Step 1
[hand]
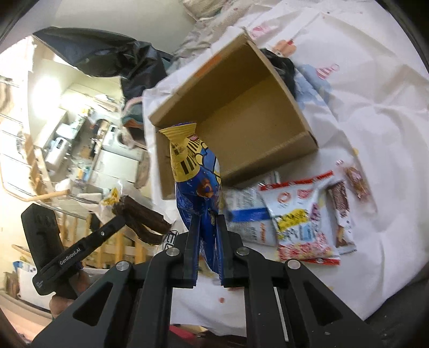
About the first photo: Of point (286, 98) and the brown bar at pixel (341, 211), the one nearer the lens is the brown bar at pixel (341, 211).
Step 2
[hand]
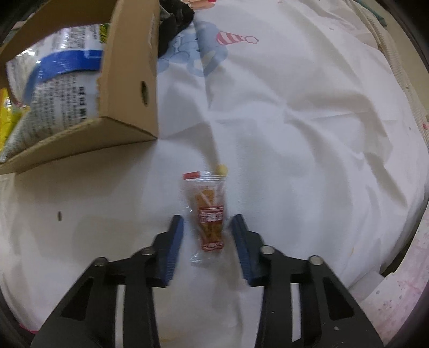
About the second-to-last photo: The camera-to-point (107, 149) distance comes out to 248 centimetres.
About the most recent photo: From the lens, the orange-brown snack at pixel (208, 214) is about 11 centimetres away.
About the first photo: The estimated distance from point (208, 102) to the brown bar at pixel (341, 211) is 31 centimetres.
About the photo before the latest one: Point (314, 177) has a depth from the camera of 18 centimetres.
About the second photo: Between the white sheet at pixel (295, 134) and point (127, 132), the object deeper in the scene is the white sheet at pixel (295, 134).
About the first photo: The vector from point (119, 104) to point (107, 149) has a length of 104 centimetres.
